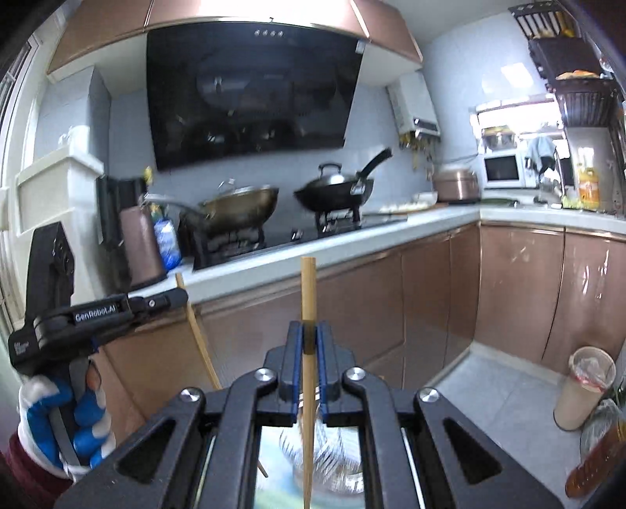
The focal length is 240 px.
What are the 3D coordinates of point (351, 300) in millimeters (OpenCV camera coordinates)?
(107, 94, 614)

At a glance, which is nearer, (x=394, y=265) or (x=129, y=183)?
(x=129, y=183)

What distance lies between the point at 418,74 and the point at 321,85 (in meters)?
0.986

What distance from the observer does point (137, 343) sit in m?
0.396

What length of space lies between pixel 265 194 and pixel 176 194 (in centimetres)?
48.9

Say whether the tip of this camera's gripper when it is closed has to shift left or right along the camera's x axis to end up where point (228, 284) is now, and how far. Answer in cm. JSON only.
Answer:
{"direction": "left", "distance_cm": 16.5}

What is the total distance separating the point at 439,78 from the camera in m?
1.159

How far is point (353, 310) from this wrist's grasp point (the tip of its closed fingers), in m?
0.513

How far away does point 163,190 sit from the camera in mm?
838

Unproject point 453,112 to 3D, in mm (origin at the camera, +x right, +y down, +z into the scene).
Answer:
(1006, -1058, 1208)

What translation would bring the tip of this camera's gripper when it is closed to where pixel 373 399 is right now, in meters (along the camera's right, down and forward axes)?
(0.020, 0.008, -0.062)

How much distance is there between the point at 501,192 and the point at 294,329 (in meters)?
1.647

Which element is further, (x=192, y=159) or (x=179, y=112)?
(x=192, y=159)

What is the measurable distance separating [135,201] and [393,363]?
0.886 m

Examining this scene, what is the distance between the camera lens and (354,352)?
64.9 cm

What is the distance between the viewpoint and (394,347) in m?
0.723

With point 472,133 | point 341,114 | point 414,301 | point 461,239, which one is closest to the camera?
point 414,301

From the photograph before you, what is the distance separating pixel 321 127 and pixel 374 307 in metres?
0.832

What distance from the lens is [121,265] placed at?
1.301 feet

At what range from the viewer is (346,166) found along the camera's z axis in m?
1.186

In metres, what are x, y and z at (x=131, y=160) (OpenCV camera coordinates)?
(-0.750, -0.433, 0.733)

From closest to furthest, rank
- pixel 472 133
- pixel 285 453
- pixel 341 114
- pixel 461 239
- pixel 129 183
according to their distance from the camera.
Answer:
pixel 285 453
pixel 129 183
pixel 461 239
pixel 341 114
pixel 472 133

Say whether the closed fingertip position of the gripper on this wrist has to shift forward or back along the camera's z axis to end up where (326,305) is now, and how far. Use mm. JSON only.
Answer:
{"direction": "forward", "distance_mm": 454}

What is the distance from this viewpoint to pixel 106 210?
358 mm

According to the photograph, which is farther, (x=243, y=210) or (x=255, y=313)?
(x=243, y=210)

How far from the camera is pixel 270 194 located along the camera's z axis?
676 mm

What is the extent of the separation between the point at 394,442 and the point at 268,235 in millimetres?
996
